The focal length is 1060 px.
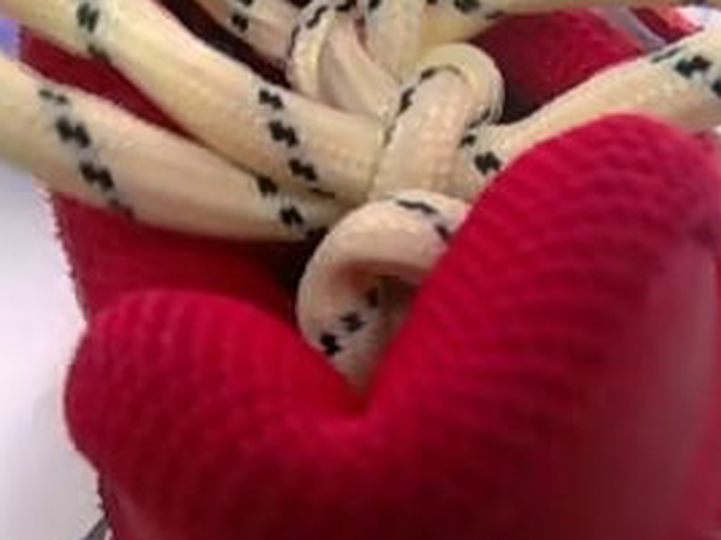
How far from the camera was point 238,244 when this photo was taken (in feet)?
0.228

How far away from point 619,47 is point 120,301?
0.039 metres

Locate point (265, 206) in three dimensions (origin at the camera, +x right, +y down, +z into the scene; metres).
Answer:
(-0.006, -0.004, 0.068)

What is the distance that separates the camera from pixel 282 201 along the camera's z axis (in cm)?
6.9

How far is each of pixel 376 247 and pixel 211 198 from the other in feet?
0.037

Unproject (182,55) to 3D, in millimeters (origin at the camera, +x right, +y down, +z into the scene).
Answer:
(-11, -13, 69)

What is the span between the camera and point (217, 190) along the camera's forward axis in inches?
2.65

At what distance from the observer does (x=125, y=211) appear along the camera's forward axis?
0.067m

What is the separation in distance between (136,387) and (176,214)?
0.014m

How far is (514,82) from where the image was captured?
2.97 inches

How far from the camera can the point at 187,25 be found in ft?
0.260

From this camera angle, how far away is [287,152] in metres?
0.068

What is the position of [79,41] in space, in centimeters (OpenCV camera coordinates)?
(-1.8, -1.4, 6.9)

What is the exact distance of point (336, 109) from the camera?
72 mm

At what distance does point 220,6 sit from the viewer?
78 millimetres
